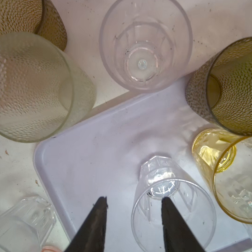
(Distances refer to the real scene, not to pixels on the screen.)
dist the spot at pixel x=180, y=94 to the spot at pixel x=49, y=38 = 18 cm
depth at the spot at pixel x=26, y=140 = 13 cm
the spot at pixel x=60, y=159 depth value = 25 cm
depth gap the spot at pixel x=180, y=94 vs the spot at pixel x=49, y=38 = 5 cm
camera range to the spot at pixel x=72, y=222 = 26 cm
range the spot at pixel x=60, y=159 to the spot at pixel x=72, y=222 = 10 cm
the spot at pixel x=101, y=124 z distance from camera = 24 cm
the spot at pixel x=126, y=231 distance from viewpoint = 26 cm
